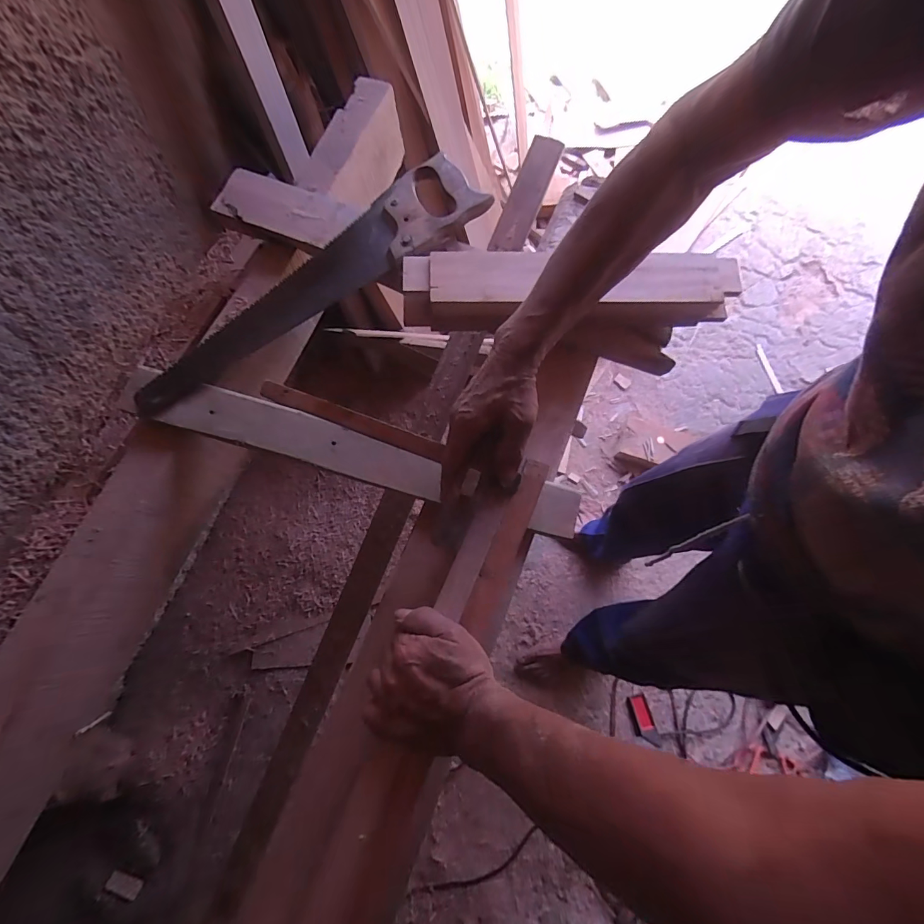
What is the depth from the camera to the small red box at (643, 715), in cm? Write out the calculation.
Edges: (635, 694), (647, 731)
Actual size across the line of sight ≈ 9.7 cm
Size in the image = √((647 - 635)² + (731 - 694)²) = 39 px
Focal length ≈ 430 px
Depth = focal length × actual size / size in the image = 430 × 9.7 / 39 = 106.9 cm
